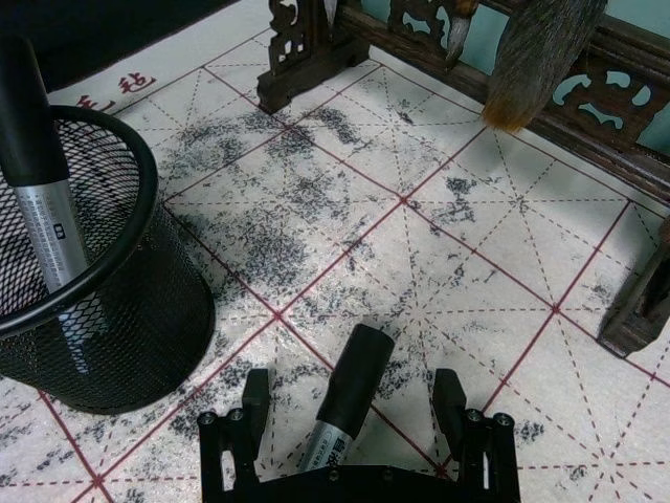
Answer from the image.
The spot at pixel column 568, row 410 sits 181 mm from the camera.
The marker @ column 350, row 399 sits 167 mm from the camera.
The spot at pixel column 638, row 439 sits 174 mm from the camera.
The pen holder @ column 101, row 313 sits 122 mm from the camera.
